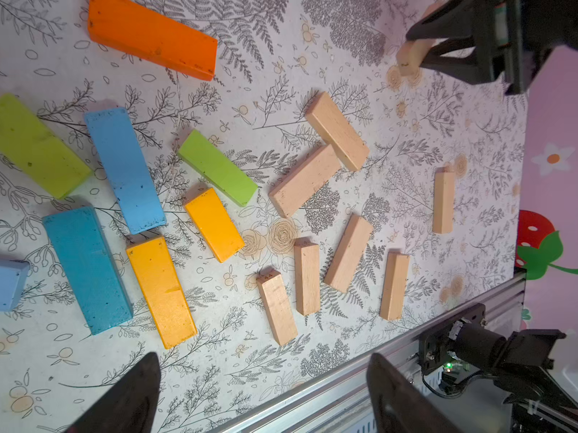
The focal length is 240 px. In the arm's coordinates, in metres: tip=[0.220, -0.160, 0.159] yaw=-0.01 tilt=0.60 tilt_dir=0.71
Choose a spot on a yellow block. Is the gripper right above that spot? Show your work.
Yellow block: pixel (150, 259)
Spot straight below the gripper: (193, 268)
Offset right in the image ≈ -0.036 m
Offset up in the image ≈ 0.016 m
Image right, in the arm's axes = (cos(yaw), sin(yaw)) = (cos(-0.01), sin(-0.01)) = (1.000, -0.010)
Image up, in the arm's axes = (-sin(yaw), cos(yaw)) = (0.010, 1.000)
Move = offset right × image right + offset up × image up = -0.036 × (1.000, -0.010) + 0.016 × (0.010, 1.000) = (-0.036, 0.016) m
New position = tip + move = (0.220, -0.160) + (-0.036, 0.016) = (0.184, -0.144) m
Distance to move = √((-0.036)² + 0.016²) = 0.039 m
Lined up (within 0.02 m)? 0.039 ≥ 0.02, so no
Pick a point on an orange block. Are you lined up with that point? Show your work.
Orange block: pixel (124, 26)
Spot straight below the gripper: (193, 268)
Offset right in the image ≈ -0.046 m
Offset up in the image ≈ 0.178 m
Image right, in the arm's axes = (cos(yaw), sin(yaw)) = (cos(-0.01), sin(-0.01)) = (1.000, -0.010)
Image up, in the arm's axes = (-sin(yaw), cos(yaw)) = (0.010, 1.000)
Move = offset right × image right + offset up × image up = -0.046 × (1.000, -0.010) + 0.178 × (0.010, 1.000) = (-0.044, 0.178) m
New position = tip + move = (0.220, -0.160) + (-0.044, 0.178) = (0.176, 0.018) m
Distance to move = √((-0.044)² + 0.178²) = 0.183 m
Lined up (within 0.02 m)? 0.183 ≥ 0.02, so no
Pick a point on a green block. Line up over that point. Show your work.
Green block: pixel (6, 123)
Spot straight below the gripper: (193, 268)
Offset right in the image ≈ -0.114 m
Offset up in the image ≈ 0.106 m
Image right, in the arm's axes = (cos(yaw), sin(yaw)) = (cos(-0.01), sin(-0.01)) = (1.000, -0.010)
Image up, in the arm's axes = (-sin(yaw), cos(yaw)) = (0.010, 1.000)
Move = offset right × image right + offset up × image up = -0.114 × (1.000, -0.010) + 0.106 × (0.010, 1.000) = (-0.113, 0.107) m
New position = tip + move = (0.220, -0.160) + (-0.113, 0.107) = (0.107, -0.053) m
Distance to move = √((-0.113)² + 0.107²) = 0.156 m
Lined up before moving (within 0.02 m)? 0.156 ≥ 0.02, so no
